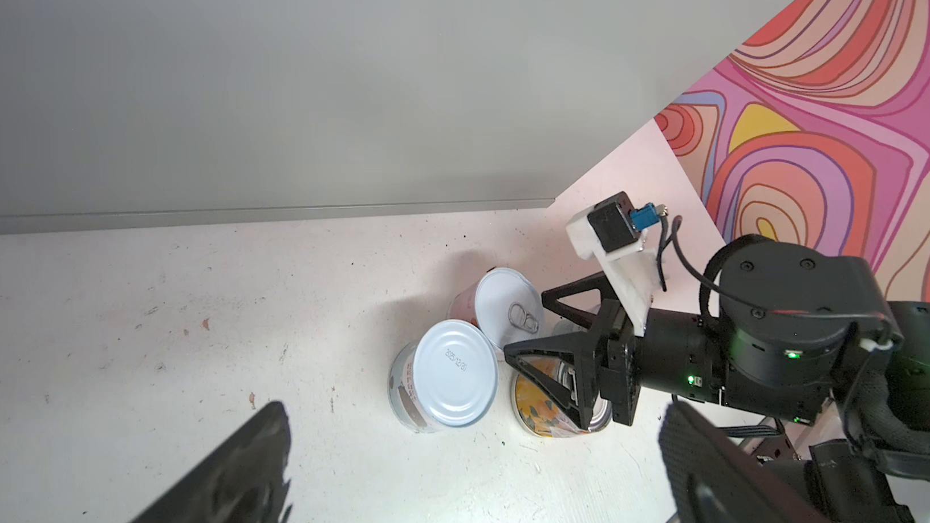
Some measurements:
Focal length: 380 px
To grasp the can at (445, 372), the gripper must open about 3.6in.
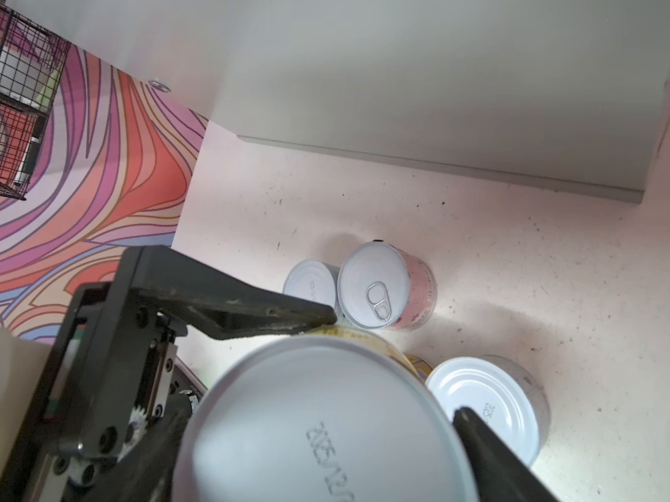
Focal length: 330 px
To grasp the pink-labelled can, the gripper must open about 3.6in.
